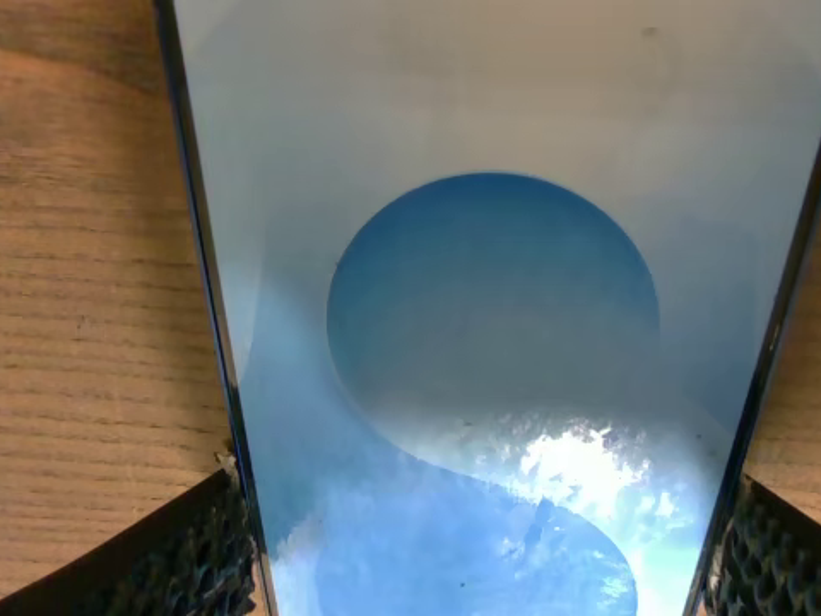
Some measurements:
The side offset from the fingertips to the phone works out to 0.3 cm to the right.
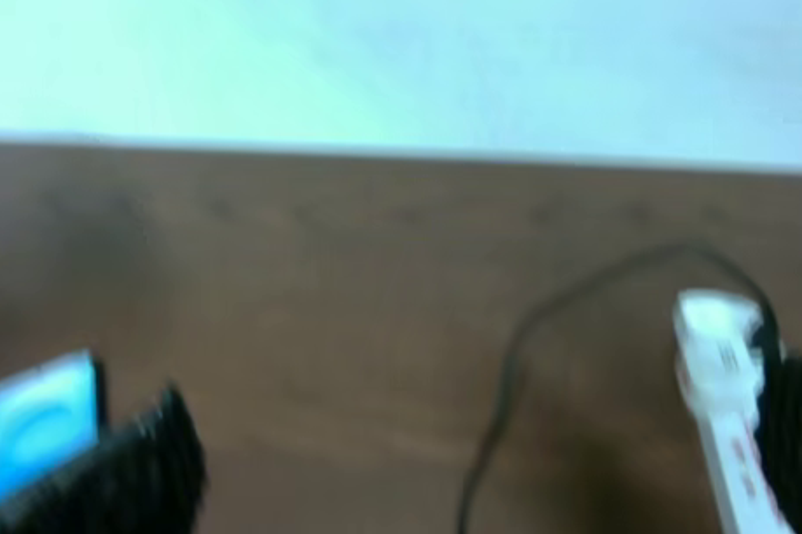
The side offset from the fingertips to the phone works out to 29.3 cm to the left.
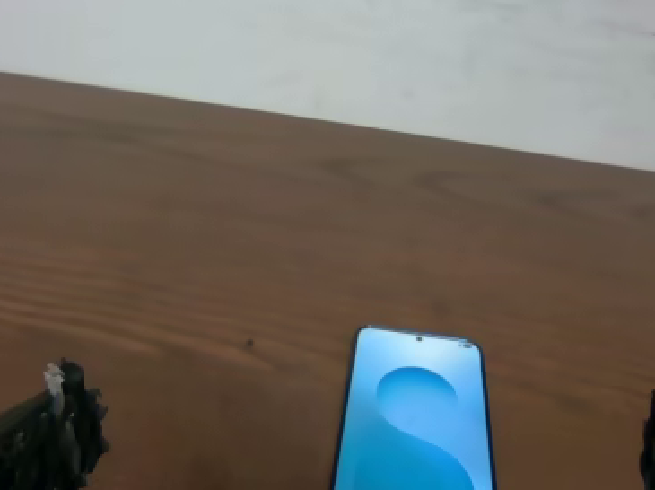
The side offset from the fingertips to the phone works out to 1.8 cm to the right.
